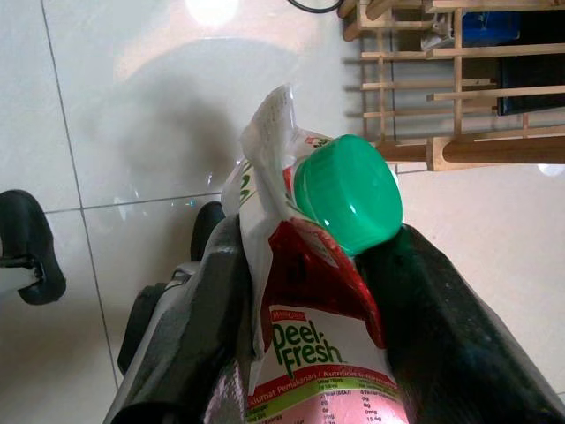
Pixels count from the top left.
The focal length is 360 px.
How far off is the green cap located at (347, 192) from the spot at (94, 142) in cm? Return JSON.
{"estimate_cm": 61.5}
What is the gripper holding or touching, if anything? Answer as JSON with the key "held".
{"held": "Peel Fresh juice carton"}
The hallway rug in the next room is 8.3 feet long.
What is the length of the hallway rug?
The hallway rug is 8.3 feet long.
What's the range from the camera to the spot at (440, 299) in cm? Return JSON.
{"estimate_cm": 6.2}
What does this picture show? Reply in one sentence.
A gripper holds a red and white Peel Fresh carton with a green cap above a shiny pale tiled floor, with a wooden rack and dark shoes nearby.
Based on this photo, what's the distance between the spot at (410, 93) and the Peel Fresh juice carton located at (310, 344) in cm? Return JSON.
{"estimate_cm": 64.7}
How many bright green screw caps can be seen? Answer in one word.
One
